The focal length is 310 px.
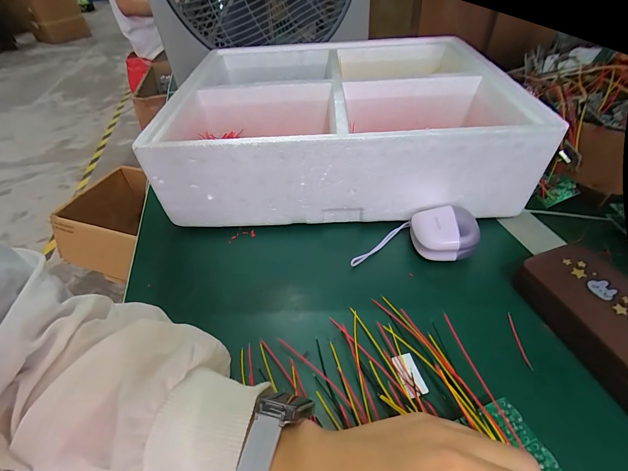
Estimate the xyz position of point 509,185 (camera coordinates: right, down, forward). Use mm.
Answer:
(191, -49, 303)

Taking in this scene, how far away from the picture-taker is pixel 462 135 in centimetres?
27.1

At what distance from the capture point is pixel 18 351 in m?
0.177

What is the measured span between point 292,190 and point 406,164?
11.4 cm

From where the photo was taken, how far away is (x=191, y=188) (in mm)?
315

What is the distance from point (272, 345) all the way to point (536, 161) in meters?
0.290

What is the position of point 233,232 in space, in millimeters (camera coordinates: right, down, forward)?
(-92, -3, 355)

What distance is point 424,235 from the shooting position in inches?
11.79

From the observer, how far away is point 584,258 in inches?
9.99

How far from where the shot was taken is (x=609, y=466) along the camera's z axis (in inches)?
7.26

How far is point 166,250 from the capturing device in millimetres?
353

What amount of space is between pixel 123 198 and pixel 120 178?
0.085 m

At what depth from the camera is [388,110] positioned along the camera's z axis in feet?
1.373

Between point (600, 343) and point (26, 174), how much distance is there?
2562mm

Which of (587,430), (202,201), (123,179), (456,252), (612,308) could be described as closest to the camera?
(587,430)

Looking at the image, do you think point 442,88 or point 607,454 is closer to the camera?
point 607,454

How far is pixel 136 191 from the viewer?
129.3 centimetres

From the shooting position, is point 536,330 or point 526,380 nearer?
point 526,380

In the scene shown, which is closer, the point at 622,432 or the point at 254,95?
the point at 622,432

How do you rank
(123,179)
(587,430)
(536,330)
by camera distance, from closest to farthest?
(587,430)
(536,330)
(123,179)

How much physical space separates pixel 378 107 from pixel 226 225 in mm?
254

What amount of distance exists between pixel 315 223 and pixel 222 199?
4.13 inches

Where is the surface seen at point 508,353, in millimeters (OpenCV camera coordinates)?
(151, 92, 241)
